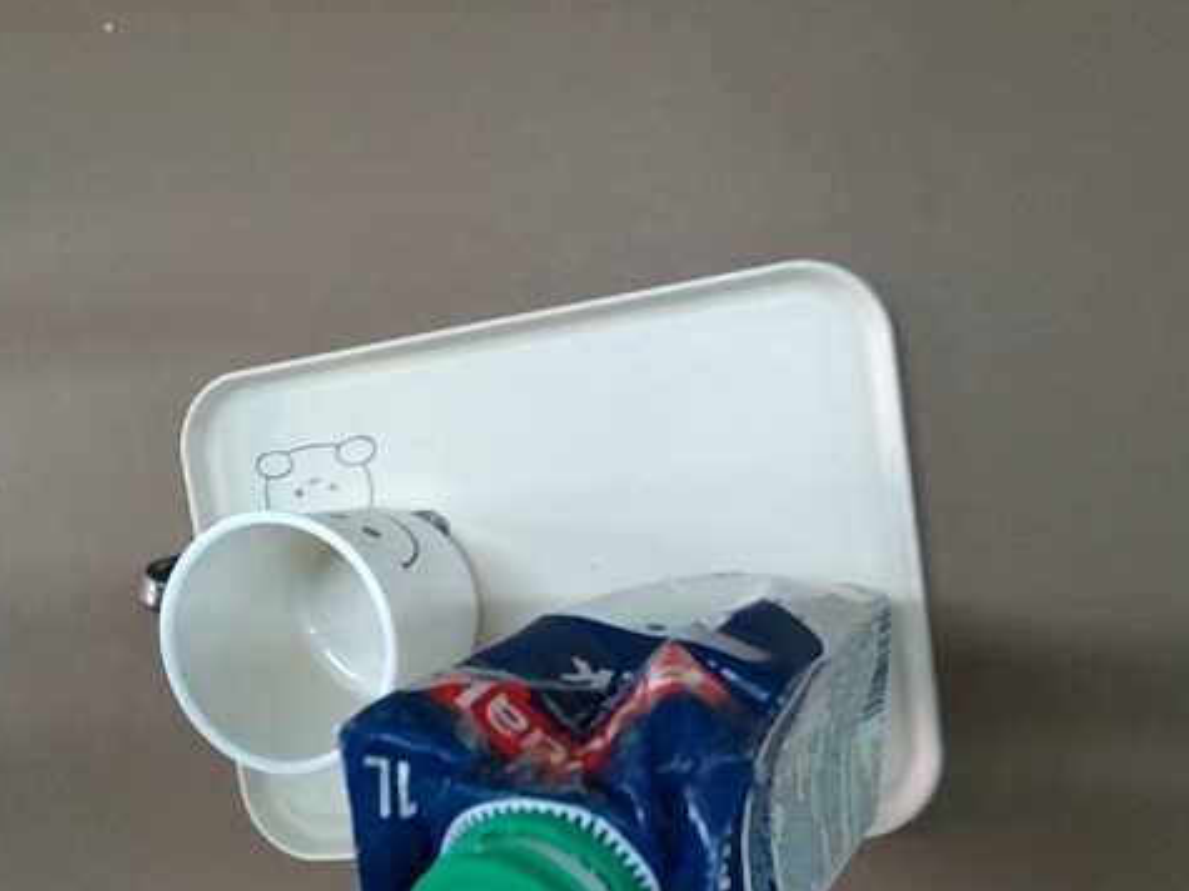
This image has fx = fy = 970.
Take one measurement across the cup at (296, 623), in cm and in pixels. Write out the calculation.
Real size ~ 11.9 cm
Edges: (188, 714), (427, 516)
Apparent size = sqrt((427 - 188)**2 + (714 - 516)**2) = 310 px
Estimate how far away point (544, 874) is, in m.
0.112
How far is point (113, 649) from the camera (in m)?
0.472
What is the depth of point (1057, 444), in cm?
35.3
